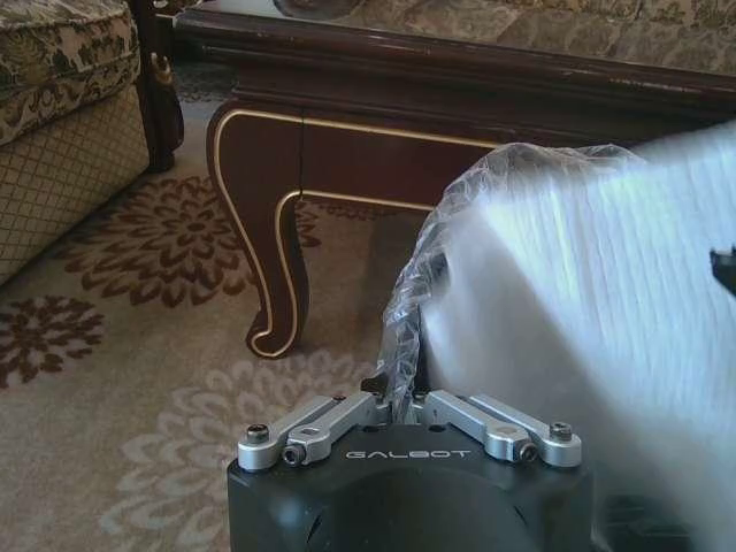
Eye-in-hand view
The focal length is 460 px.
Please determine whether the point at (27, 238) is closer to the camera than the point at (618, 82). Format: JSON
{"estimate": false}
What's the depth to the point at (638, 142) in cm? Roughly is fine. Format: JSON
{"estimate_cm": 50}
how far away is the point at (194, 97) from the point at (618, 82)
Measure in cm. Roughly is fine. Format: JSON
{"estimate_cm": 173}
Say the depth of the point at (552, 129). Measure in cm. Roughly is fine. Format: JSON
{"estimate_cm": 50}
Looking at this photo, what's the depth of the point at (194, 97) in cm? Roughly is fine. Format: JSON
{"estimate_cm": 179}
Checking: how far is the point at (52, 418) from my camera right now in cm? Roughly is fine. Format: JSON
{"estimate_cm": 65}
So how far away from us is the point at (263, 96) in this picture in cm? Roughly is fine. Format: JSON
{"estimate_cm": 51}
